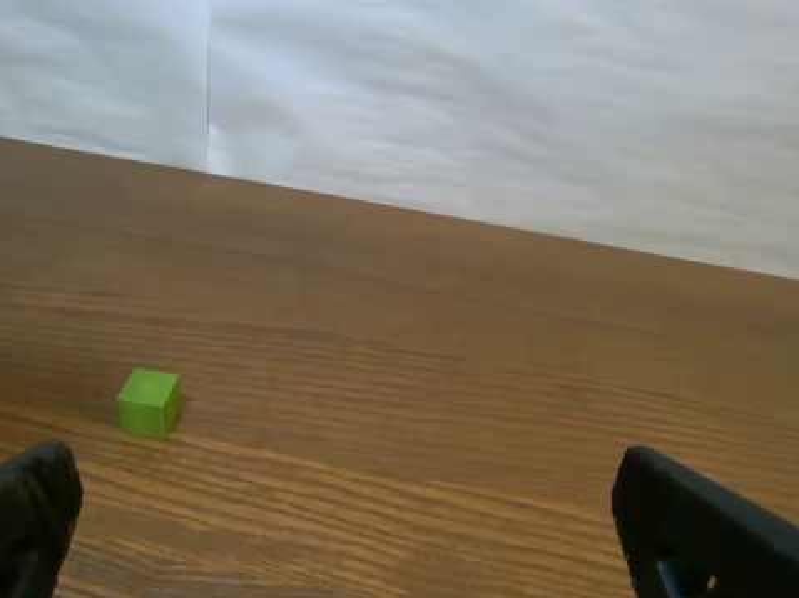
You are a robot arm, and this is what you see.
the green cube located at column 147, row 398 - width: 34 millimetres
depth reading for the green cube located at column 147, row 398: 306 millimetres
